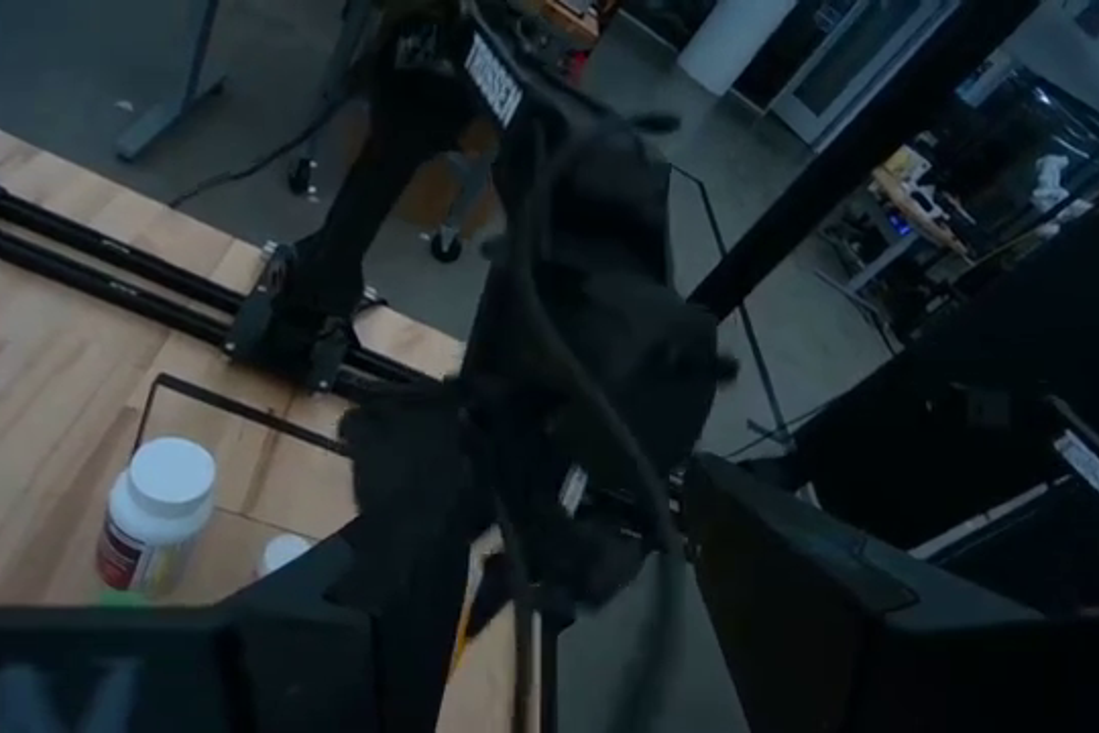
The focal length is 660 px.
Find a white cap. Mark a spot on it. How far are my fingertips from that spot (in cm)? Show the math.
Where the fingertips would meet: at (588, 488), depth ≈ 11.0 cm
White cap: at (171, 465), depth ≈ 43.7 cm
Ahead = object depth − fingertip depth = 43.7 − 11.0 = 32.7 cm
Right of the fingertips ≈ -24.7 cm
Down from the fingertips ≈ 4.2 cm
Straight-line distance = √(ahead² + right² + down²) = √(32.7² + (-24.7)² + 4.2²) = 41.2 cm
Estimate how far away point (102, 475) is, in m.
0.583
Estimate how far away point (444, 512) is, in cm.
8.2
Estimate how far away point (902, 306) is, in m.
5.128
